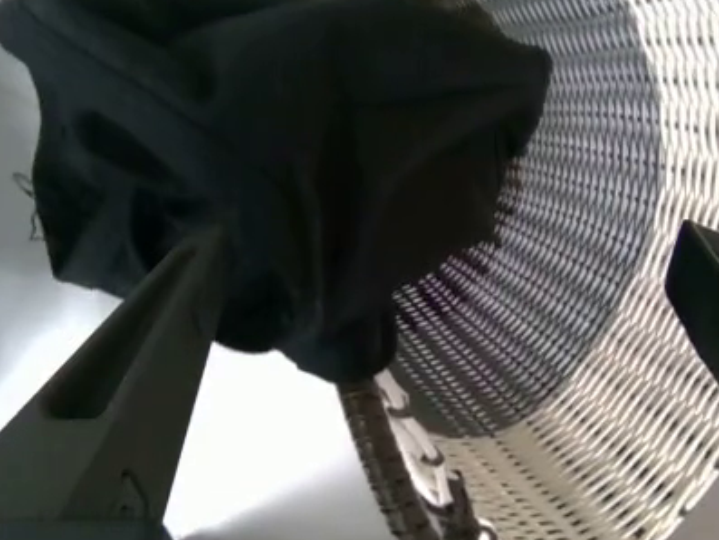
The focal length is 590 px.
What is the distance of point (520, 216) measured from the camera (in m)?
0.58

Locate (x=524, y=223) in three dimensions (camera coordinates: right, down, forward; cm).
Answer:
(16.7, -4.7, 58.0)

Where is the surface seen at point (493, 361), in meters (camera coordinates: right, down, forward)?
(0.131, 0.088, 0.561)

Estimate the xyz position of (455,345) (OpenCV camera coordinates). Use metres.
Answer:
(0.099, 0.076, 0.593)

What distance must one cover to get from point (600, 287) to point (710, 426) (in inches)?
5.67

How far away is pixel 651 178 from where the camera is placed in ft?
1.48

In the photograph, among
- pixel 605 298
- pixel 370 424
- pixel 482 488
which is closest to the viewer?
pixel 370 424

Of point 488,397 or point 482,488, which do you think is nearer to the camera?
point 482,488

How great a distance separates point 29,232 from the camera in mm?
549

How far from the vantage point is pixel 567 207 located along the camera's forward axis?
0.53m

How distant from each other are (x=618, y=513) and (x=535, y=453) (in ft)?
0.25

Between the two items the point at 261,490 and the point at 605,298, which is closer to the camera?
the point at 605,298

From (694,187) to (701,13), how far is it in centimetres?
13.6

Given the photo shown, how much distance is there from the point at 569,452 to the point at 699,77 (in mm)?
304

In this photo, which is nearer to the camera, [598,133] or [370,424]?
[370,424]

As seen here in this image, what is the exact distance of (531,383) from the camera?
0.53m

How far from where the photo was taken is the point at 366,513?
89.0 cm

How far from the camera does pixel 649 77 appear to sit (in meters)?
0.40

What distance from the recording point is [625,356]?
0.48 metres

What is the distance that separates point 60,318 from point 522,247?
1.490 ft

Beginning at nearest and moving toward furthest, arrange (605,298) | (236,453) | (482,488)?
(482,488)
(605,298)
(236,453)

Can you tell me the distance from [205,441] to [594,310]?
1.553 feet

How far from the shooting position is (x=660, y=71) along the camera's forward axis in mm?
392
